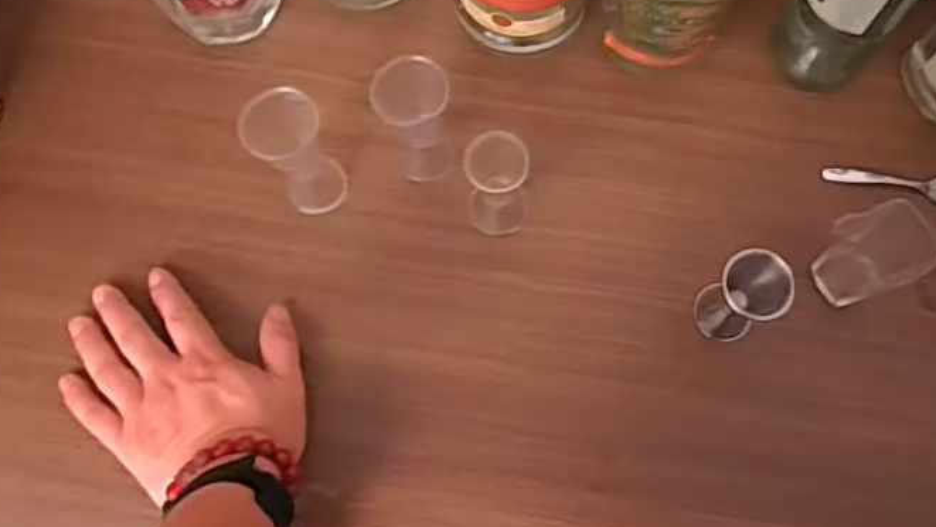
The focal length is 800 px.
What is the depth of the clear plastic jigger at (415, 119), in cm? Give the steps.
Opposite edges: (416, 55), (415, 181)
Physical span ≈ 8.4 cm
Span in pixels = sqrt((416 - 415)^2 + (181 - 55)^2) = 126 px
Distance from the camera = focal length * physical span / span in pixels = 800 * 8.4 / 126 = 53.3 cm
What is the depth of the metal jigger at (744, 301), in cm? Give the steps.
Opposite edges: (694, 299), (794, 299)
Physical span ≈ 6.4 cm
Span in pixels = 794 - 694 = 100 px
Distance from the camera = focal length * physical span / span in pixels = 800 * 6.4 / 100 = 51.2 cm
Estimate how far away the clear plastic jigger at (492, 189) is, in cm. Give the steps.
Opposite edges: (495, 130), (495, 236)
Physical span ≈ 7.0 cm
Span in pixels = 236 - 130 = 106 px
Distance from the camera = focal length * physical span / span in pixels = 800 * 7.0 / 106 = 52.8 cm
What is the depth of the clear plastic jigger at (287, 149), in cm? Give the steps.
Opposite edges: (253, 97), (343, 202)
Physical span ≈ 9.0 cm
Span in pixels = sqrt((343 - 253)^2 + (202 - 97)^2) = 138 px
Distance from the camera = focal length * physical span / span in pixels = 800 * 9.0 / 138 = 52.2 cm
